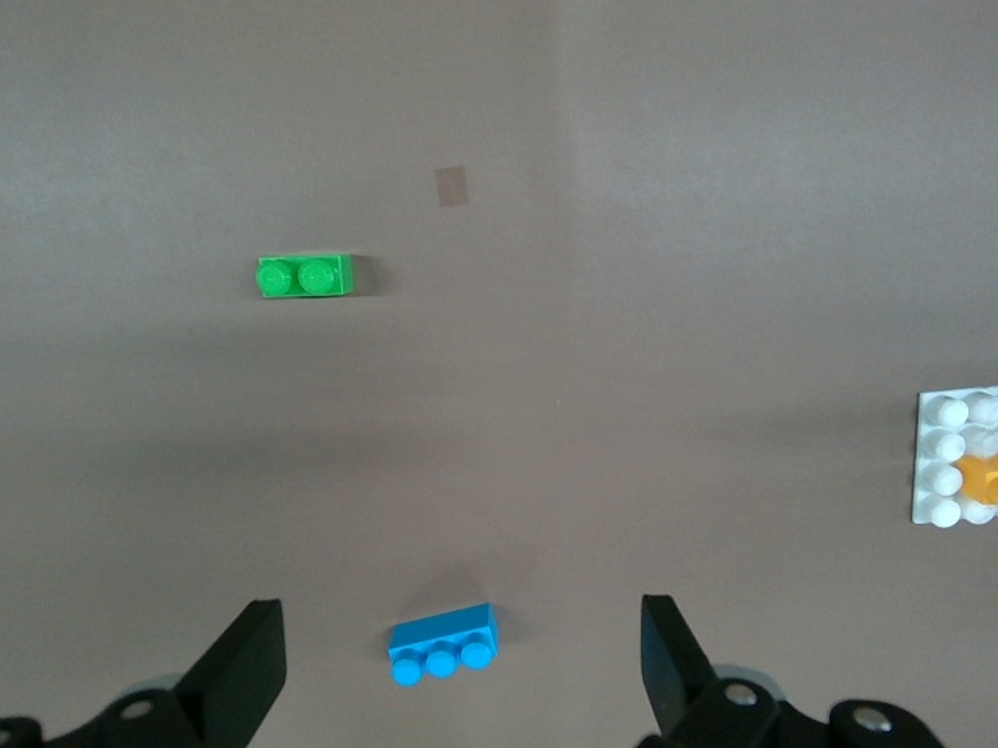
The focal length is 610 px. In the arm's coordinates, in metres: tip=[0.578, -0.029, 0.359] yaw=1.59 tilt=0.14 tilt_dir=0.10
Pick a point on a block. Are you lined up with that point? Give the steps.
Block: pixel (442, 642)
Where the gripper would land: (486, 355)
Error right in the picture ≈ -0.046 m
Error up in the picture ≈ -0.253 m
Picture right, in the arm's axes = (cos(yaw), sin(yaw)) = (cos(1.59), sin(1.59)) = (-0.019, 1.000)
Picture up, in the arm's axes = (-sin(yaw), cos(yaw)) = (-1.000, -0.019)
Move = error right × picture right + error up × picture up = -0.046 × (-0.019, 1.000) + (-0.253) × (-1.000, -0.019) = (0.254, -0.041) m
Goal = tip + move = (0.578, -0.029) + (0.254, -0.041) = (0.832, -0.070) m
Length of the move = √(0.254² + (-0.041)²) = 0.257 m
Lined up (within 0.02 m)? 0.257 ≥ 0.02, so no
